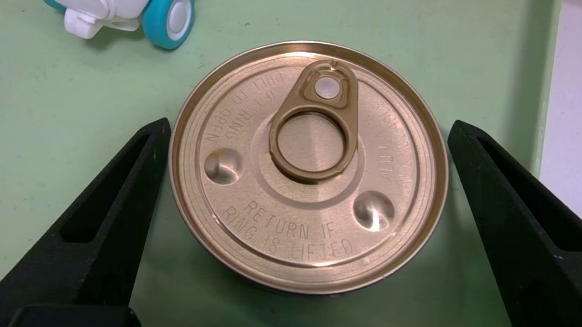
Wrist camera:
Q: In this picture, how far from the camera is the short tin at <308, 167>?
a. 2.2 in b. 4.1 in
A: b.
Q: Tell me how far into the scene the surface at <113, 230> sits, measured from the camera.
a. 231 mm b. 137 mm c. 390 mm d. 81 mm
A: d.
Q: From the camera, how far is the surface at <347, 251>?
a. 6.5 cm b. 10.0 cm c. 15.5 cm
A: b.
